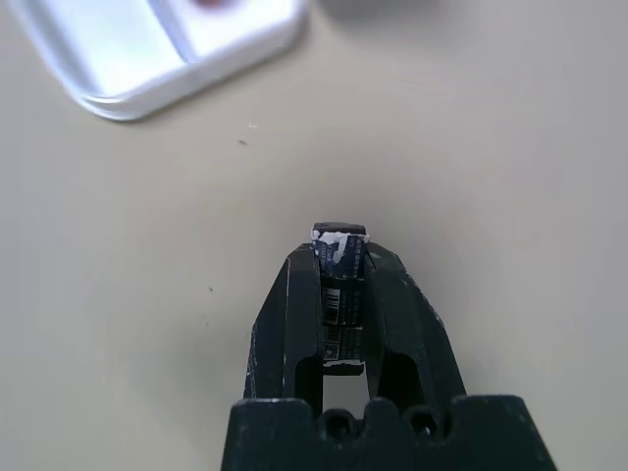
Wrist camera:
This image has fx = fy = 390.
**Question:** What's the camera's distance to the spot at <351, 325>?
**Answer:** Its depth is about 11.2 cm.

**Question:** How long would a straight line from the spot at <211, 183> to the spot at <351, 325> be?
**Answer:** Just about 7.2 cm.

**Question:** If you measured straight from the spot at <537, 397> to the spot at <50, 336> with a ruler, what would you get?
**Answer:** About 19.6 cm, straight-line.

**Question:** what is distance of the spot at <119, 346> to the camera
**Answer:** Its depth is about 13.5 cm.

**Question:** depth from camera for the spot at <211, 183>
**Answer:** It's about 14.2 cm away.

